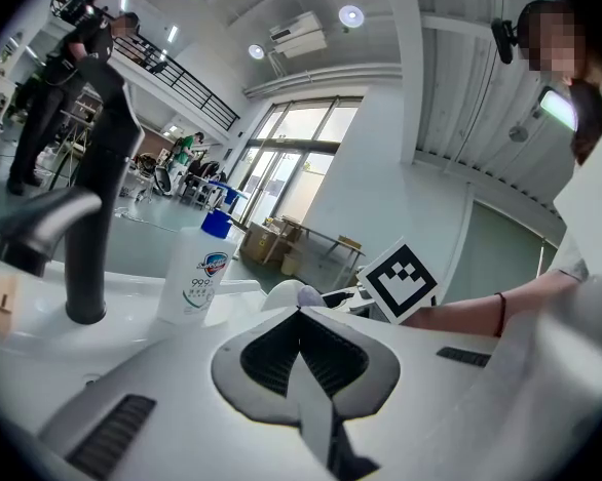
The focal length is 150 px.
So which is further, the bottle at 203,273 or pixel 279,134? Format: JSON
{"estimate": "pixel 279,134"}

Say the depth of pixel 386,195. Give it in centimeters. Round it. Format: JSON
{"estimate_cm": 207}

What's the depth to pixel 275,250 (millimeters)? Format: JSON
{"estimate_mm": 2195}

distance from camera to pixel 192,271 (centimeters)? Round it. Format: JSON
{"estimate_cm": 13}

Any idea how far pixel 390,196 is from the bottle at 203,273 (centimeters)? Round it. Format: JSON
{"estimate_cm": 247}

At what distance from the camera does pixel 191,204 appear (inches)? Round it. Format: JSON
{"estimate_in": 130}

